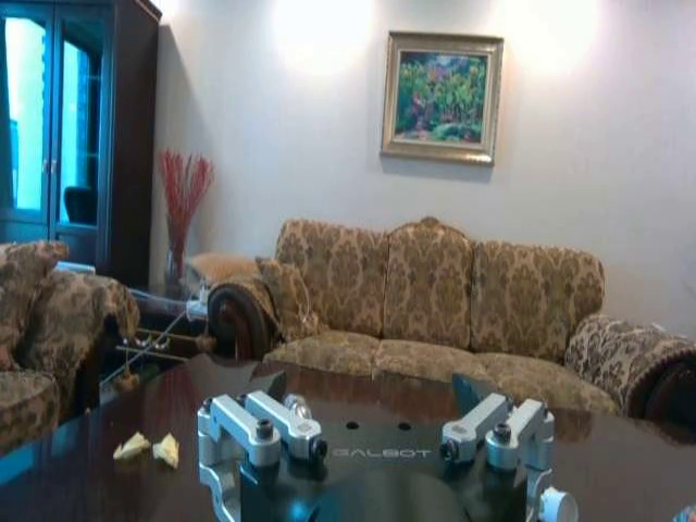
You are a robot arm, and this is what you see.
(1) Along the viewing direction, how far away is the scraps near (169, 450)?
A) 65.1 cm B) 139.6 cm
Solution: A
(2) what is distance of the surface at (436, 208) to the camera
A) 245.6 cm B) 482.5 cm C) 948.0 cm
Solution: A
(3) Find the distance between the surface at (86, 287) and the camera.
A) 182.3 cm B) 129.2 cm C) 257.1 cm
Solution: B
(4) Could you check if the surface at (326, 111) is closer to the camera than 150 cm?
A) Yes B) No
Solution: B
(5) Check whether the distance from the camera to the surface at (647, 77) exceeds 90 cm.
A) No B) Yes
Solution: B
